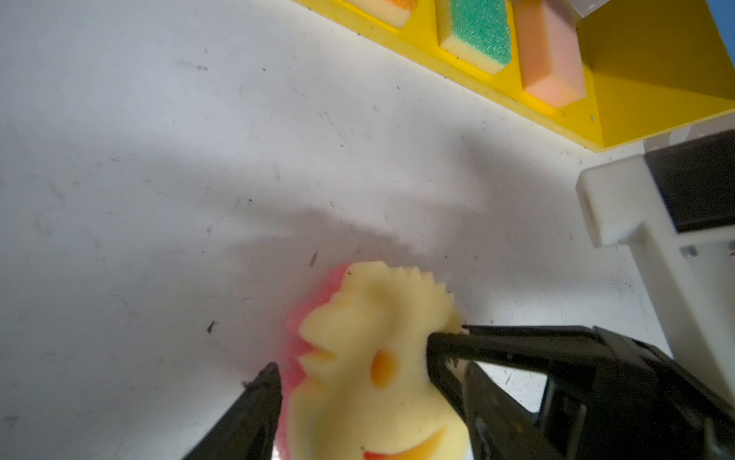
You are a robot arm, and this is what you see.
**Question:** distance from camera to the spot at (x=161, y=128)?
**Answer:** I'd say 11.8 cm.

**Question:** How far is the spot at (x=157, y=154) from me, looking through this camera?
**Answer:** Maybe 11.6 cm.

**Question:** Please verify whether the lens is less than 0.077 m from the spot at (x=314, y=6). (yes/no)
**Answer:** no

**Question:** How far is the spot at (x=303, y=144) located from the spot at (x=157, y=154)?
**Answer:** Just about 6.8 cm.

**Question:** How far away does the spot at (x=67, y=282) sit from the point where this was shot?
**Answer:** Approximately 9.9 cm.

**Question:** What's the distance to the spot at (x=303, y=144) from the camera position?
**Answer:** It's about 15.2 cm away.

